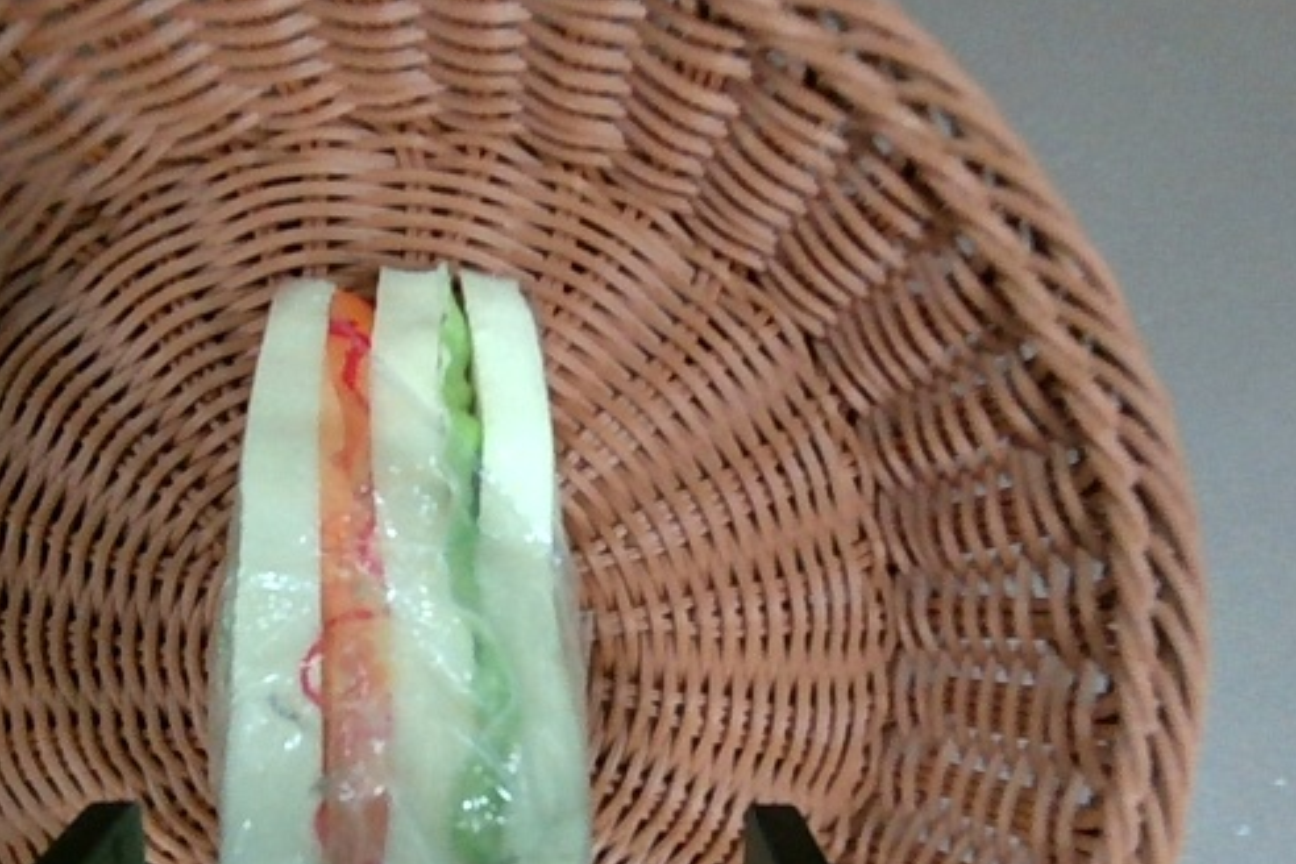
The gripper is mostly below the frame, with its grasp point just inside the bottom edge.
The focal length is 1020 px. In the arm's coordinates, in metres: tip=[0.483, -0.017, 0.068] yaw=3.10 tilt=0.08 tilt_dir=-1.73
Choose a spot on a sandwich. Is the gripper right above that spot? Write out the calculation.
Sandwich: at (404, 730)
Going straight down, the gripper lands at: (453, 833)
Gap right in the picture ≈ -0.005 m
Gap up in the picture ≈ 0.025 m
Picture right, in the arm's axes = (cos(yaw), sin(yaw)) = (cos(3.10), sin(3.10)) = (-0.999, 0.042)
Picture up, in the arm's axes = (-sin(yaw), cos(yaw)) = (-0.042, -0.999)
Move = gap right × picture right + gap up × picture up = -0.005 × (-0.999, 0.042) + 0.025 × (-0.042, -0.999) = (0.004, -0.025) m
New position = tip + move = (0.483, -0.017) + (0.004, -0.025) = (0.487, -0.042) m
Length of the move = √(0.004² + (-0.025)²) = 0.025 m
Lined up (within 0.02 m)? 0.025 ≥ 0.02, so no
